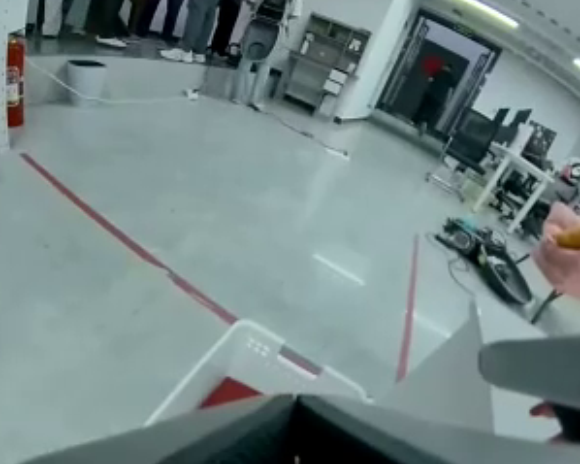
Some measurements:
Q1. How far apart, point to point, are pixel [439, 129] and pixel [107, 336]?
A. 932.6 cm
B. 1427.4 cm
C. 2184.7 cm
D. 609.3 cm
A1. D

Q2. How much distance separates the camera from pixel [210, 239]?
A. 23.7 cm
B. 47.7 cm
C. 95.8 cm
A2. C

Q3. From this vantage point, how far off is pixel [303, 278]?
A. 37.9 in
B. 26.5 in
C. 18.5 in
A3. A

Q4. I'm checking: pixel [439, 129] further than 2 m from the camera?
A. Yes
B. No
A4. A

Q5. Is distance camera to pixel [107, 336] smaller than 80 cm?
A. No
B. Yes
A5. B

